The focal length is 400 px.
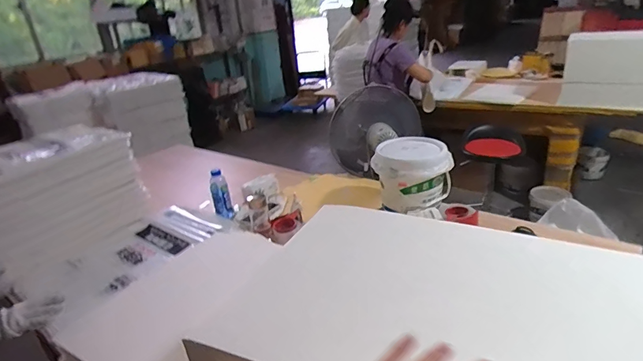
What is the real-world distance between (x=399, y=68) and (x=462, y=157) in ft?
2.269

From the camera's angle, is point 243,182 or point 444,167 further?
point 243,182

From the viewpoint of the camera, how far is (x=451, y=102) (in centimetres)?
275.6

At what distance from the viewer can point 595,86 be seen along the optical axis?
2.341 m

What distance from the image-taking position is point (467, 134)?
2504 mm

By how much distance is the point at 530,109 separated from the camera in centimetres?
251.2

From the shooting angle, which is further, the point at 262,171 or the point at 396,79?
the point at 396,79

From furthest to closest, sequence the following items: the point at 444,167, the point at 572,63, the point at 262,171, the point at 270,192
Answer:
the point at 572,63
the point at 262,171
the point at 270,192
the point at 444,167

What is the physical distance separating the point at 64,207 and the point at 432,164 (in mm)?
1309

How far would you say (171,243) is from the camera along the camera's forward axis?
1.445 metres

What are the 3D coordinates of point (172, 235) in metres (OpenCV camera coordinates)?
(-0.555, 0.206, 1.489)

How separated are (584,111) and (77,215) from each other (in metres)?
2.740

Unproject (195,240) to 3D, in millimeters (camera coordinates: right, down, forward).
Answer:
(-452, 214, 1429)

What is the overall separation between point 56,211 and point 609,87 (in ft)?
9.287

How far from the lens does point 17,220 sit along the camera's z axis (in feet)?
4.372

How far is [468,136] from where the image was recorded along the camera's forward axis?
2493 millimetres

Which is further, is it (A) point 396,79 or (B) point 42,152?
(A) point 396,79

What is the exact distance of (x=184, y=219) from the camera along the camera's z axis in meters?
1.587

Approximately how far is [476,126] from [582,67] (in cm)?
66.4

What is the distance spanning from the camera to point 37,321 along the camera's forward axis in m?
0.901

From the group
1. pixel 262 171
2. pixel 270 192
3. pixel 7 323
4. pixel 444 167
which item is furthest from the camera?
pixel 262 171

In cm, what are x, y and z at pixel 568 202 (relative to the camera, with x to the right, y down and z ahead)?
(91.0, 8.0, 147.0)

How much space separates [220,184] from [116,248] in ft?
1.425
